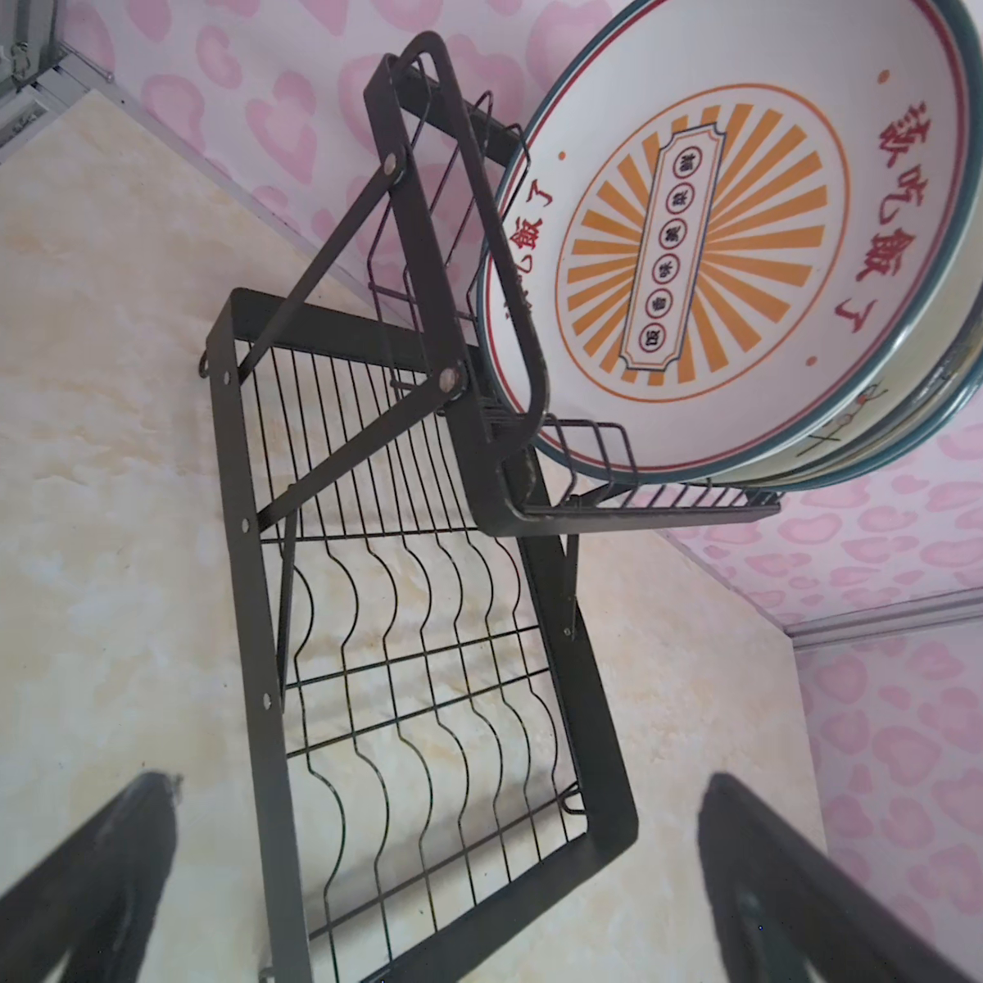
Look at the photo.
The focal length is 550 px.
- How far do I need to slide sideways to line up with the dish rack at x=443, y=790 (centimetres)? Return JSON. Use signs: + is right.
- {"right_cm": 0.7}
- I need to center on the plate at x=738, y=206. Shift left or right? Return JSON.
- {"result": "right"}
- How far ahead of your fingertips is the dish rack, counting only the way the gripper faces (centimetres)? Return JSON.
- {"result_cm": 20.8}
- Gripper vs the plate at x=738, y=206 in the camera picture: move up or move down to point straight at it? Return JSON.
- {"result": "up"}
- How far ahead of the fingertips, in the direction they point, is the plate at x=738, y=206 (centimetres)? Return JSON.
- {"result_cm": 18.9}
